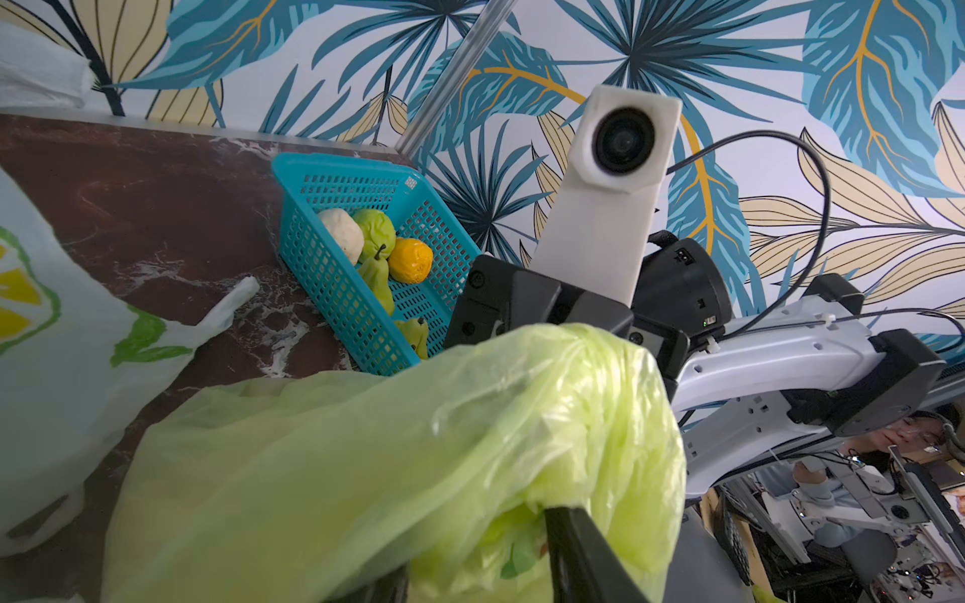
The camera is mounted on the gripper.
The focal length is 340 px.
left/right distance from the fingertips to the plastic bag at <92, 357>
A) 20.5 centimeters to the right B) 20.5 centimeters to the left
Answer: B) 20.5 centimeters to the left
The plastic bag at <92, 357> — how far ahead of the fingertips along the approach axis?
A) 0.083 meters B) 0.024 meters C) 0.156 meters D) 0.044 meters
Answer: A) 0.083 meters
